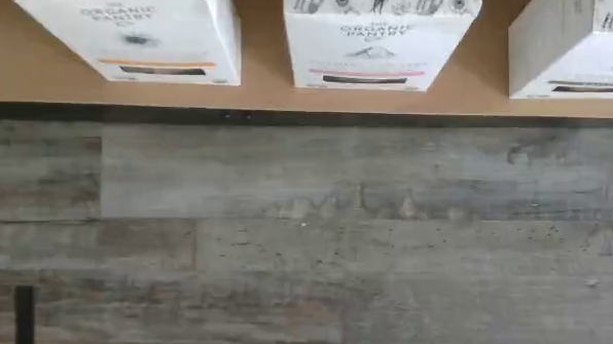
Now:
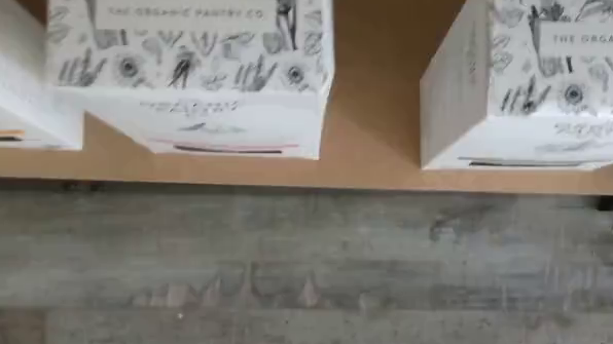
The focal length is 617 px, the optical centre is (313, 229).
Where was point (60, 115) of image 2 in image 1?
[235, 53]
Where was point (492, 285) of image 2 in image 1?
[558, 200]
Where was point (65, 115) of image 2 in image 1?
[236, 54]
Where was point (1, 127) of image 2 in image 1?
[203, 59]
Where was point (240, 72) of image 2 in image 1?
[420, 1]
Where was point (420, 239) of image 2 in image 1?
[499, 163]
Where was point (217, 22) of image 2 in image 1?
out of view
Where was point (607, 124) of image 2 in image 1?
out of view
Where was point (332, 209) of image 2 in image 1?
[426, 139]
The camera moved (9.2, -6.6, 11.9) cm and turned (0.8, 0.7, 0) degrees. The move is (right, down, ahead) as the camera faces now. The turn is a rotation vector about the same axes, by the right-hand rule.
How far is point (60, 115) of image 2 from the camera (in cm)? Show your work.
Match in image 1: (235, 53)
Lens distortion: small
With the camera's turn undone = (235, 53) rotated by (-0.8, -0.7, 0) degrees = (228, 62)
Disparity in x = 228 - 60 = 168 px
Pixels from centre = 228 - 313 = -85 px
Depth = (focal length * move right - pixels from centre * move ahead) / disparity = (617 * 9.2 - (-85) * 11.9) / 168 = (5676.4 - (-1011.5)) / 168 = 6687.9 / 168 = 39.8 cm
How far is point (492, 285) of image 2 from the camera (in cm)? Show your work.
Match in image 1: (558, 200)
Lens distortion: small
With the camera's turn undone = (558, 200) rotated by (-0.8, -0.7, 0) degrees = (549, 209)
Disparity in y = 209 - 285 = -76 px
Pixels from centre = 209 - 229 = -20 px
Depth = (focal length * move down - pixels from centre * move ahead) / disparity = (617 * (-6.6) - (-20) * 11.9) / (-76) = (-4072.2 - (-238)) / (-76) = -3834.2 / (-76) = 50.4 cm
